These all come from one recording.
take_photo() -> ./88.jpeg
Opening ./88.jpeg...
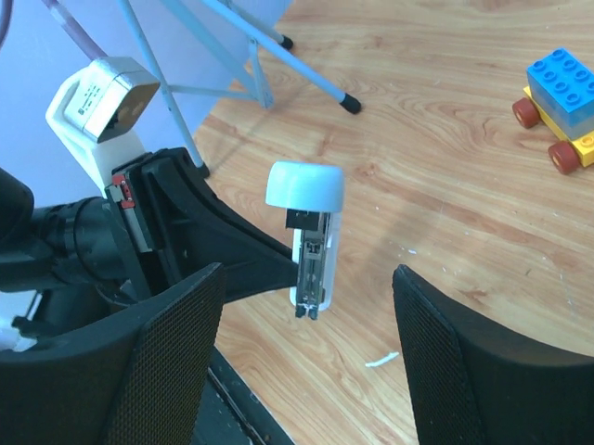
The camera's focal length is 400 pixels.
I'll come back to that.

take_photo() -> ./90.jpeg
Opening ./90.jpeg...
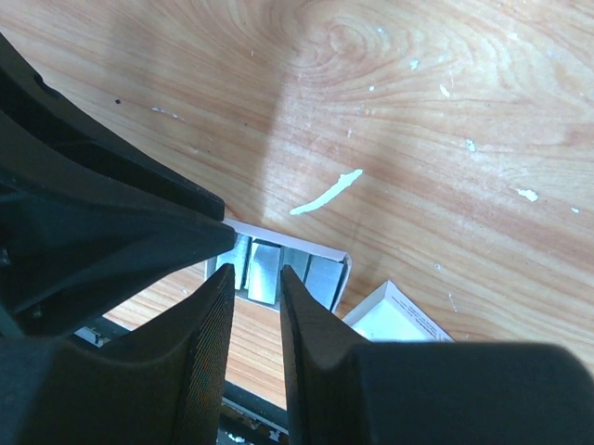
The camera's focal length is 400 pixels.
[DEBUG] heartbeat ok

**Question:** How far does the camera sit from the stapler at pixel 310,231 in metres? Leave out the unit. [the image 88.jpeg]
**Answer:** 0.240

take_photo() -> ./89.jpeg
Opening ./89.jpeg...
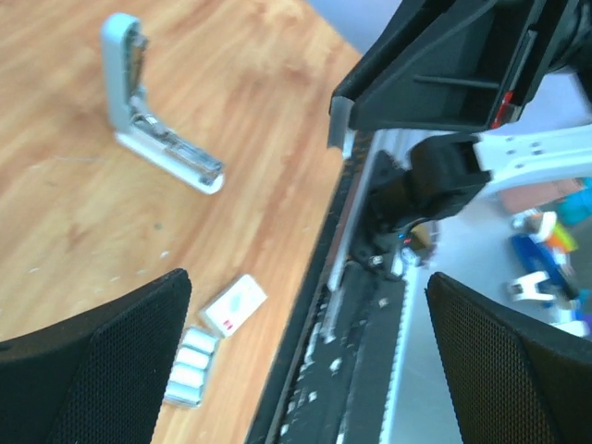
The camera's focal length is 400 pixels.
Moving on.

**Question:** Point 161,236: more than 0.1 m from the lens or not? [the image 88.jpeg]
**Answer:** Yes

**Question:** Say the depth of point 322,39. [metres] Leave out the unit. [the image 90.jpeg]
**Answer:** 0.146

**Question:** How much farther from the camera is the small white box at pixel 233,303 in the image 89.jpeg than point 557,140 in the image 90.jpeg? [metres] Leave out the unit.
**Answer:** 0.218

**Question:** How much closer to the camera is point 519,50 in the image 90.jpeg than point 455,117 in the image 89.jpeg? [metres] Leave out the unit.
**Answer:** 0.074

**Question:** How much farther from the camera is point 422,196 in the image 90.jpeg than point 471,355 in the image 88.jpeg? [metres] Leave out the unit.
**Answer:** 0.084

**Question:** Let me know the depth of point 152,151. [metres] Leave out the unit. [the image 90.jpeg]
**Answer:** 0.175

